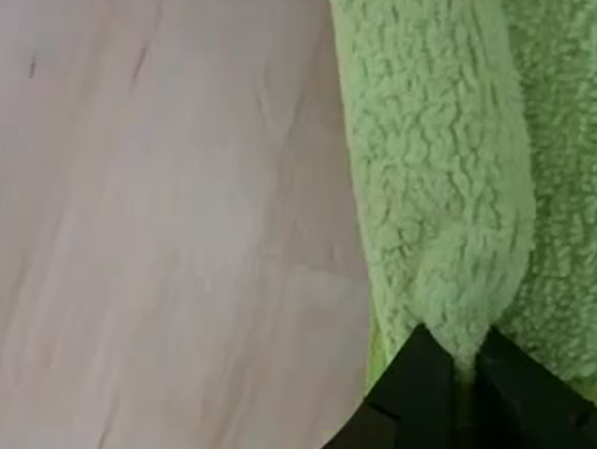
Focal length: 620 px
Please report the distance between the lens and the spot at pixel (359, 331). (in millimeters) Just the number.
124
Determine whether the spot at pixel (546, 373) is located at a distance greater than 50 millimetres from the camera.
Yes.
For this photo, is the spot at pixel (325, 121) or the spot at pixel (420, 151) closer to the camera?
spot at pixel (420, 151)
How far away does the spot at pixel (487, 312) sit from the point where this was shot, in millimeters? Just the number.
89
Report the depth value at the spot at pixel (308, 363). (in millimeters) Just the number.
126
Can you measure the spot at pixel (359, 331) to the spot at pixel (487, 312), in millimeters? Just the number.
40
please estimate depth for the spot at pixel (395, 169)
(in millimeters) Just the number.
94
